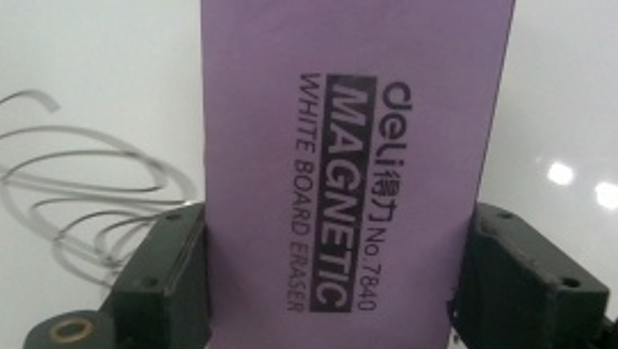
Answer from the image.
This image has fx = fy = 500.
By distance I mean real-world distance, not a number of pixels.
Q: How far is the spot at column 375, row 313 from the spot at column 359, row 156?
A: 3.2 cm.
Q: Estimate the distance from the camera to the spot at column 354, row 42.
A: 8.4 cm.
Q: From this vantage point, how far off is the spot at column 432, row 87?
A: 8.7 cm.
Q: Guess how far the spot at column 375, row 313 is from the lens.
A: 9.7 cm.
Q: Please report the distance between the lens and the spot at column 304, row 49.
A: 8.4 cm.
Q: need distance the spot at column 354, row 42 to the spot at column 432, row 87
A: 1.6 cm.
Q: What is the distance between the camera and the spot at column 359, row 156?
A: 8.9 cm.
